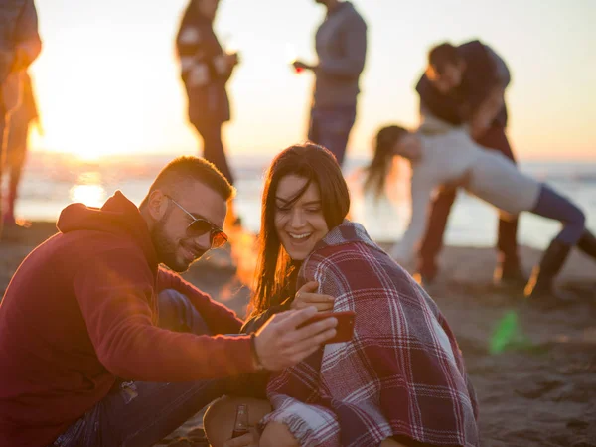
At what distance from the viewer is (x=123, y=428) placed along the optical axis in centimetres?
214

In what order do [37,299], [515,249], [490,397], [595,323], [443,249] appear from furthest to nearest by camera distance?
[443,249], [515,249], [595,323], [490,397], [37,299]

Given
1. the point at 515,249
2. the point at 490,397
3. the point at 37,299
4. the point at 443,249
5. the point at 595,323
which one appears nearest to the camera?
the point at 37,299

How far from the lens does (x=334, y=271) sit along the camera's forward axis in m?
2.12

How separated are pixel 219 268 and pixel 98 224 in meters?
4.36

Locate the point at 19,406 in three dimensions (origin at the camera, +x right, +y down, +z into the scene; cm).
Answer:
(-87, 57, 188)

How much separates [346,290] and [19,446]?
1.15 meters

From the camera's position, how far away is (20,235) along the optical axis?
22.6 feet

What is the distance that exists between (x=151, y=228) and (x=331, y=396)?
0.87m

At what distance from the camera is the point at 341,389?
6.59ft

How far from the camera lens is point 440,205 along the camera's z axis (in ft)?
20.3

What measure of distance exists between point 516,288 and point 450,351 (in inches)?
180

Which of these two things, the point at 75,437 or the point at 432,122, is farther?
the point at 432,122

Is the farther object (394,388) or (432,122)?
(432,122)

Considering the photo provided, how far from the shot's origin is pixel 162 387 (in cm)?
221

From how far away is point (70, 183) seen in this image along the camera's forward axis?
2123 cm

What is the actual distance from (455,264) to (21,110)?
18.1 feet

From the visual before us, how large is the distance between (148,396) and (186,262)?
502 mm

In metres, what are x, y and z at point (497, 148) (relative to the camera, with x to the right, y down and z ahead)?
(1.98, -0.75, 6.00)

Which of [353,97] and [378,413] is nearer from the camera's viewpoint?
[378,413]

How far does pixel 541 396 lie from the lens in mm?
3578

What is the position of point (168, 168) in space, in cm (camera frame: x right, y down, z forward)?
(-48, -21, 226)

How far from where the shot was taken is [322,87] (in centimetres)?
546
